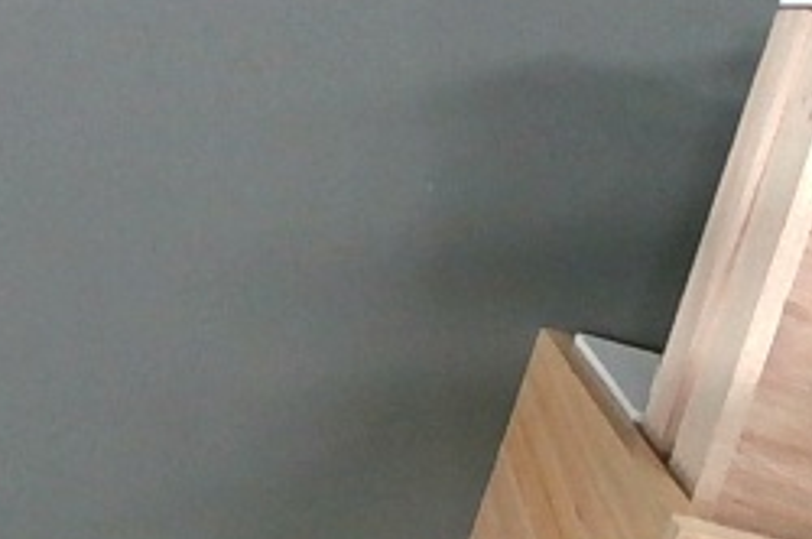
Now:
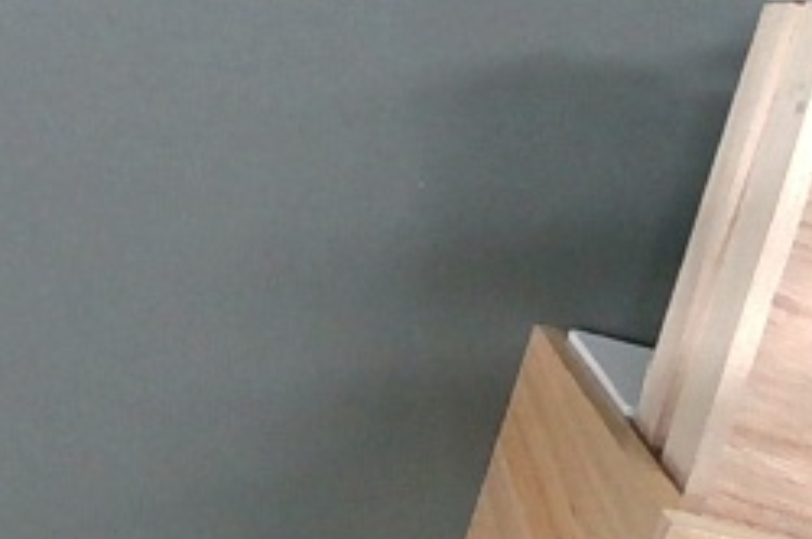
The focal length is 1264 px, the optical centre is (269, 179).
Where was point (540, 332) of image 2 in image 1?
[546, 336]
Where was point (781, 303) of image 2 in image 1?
[791, 310]
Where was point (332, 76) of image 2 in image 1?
[342, 77]
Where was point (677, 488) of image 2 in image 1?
[685, 493]
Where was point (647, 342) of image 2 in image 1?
[656, 347]
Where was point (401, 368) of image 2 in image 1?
[406, 370]
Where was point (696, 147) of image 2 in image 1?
[705, 153]
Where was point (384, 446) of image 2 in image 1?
[389, 448]
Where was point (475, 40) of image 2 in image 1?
[485, 43]
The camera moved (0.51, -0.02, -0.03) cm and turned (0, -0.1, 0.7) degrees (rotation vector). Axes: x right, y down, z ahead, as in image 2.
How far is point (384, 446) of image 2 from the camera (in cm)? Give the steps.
In image 1: (389, 448)
Lens distortion: small
Without the rotation = (389, 448) rotated by (0, 0.1, -0.7) degrees = (395, 447)
Shift in x = 395 - 384 = 11 px
Pixels from centre = 395 - 269 = 126 px
Depth = (focal length * move right - pixels from centre * move ahead) / shift = (1264 * 0.51 - 126 * (-0.03)) / 11 = (644.64 - (-3.78)) / 11 = 648.42 / 11 = 58.9 cm
